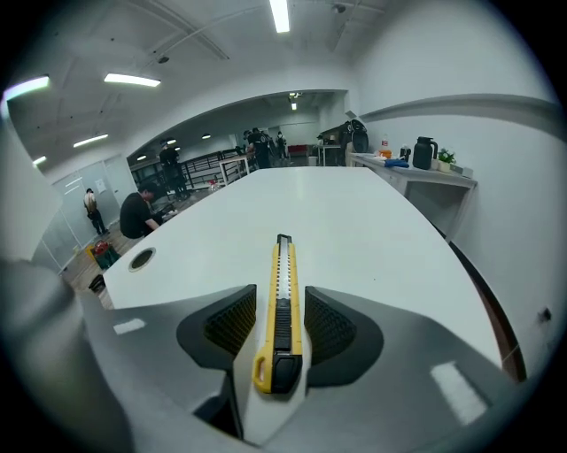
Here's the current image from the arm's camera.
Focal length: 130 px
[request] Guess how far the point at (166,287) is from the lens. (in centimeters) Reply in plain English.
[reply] The depth is 13.7 centimeters.
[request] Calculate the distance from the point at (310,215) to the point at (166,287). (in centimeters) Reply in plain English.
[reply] It's about 26.1 centimeters.
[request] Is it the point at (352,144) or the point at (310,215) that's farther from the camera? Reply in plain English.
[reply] the point at (352,144)
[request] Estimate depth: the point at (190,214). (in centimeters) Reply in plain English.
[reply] The depth is 32.9 centimeters.
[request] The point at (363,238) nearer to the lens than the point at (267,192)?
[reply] Yes.
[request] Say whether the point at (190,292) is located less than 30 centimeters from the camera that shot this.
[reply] Yes.
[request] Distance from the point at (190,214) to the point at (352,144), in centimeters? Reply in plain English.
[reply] About 252.7 centimeters, straight-line.
